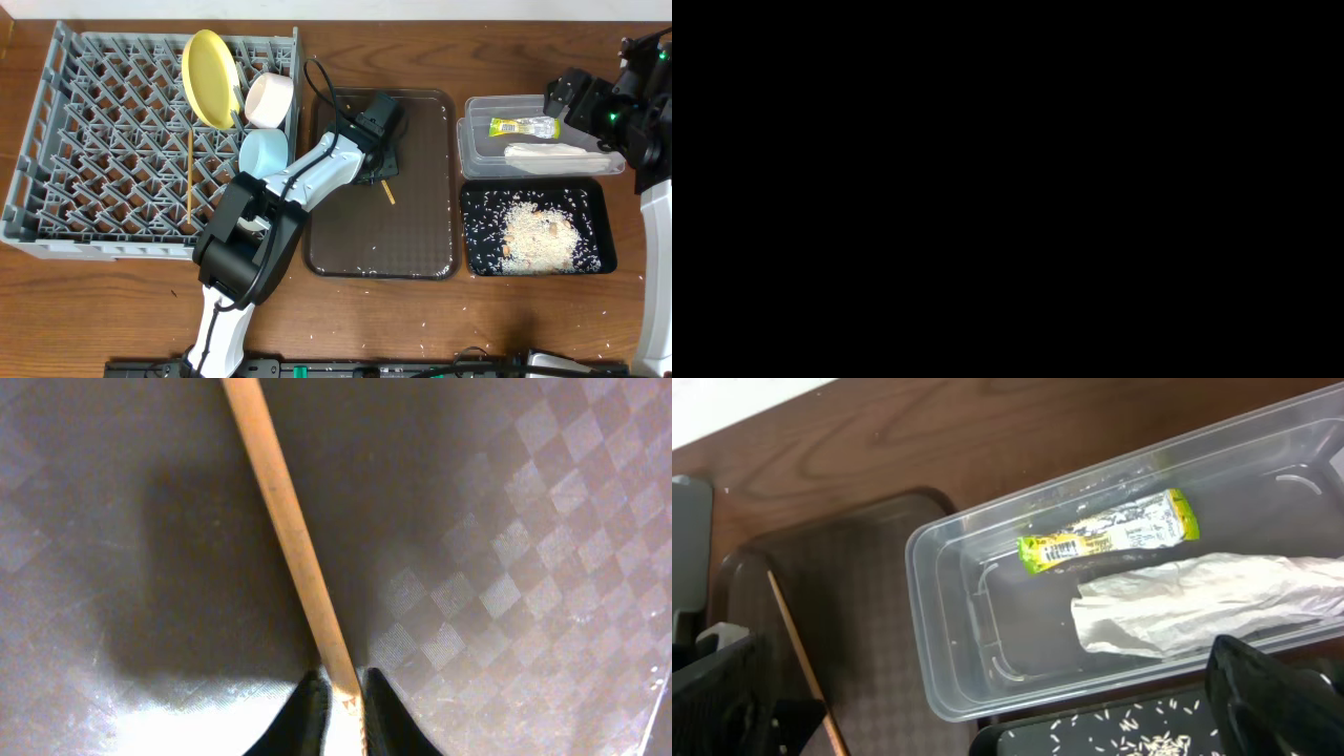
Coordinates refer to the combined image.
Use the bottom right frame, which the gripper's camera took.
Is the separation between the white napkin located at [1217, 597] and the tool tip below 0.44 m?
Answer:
yes
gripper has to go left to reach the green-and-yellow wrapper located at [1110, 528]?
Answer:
no
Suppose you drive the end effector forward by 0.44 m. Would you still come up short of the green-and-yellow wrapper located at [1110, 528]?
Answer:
no
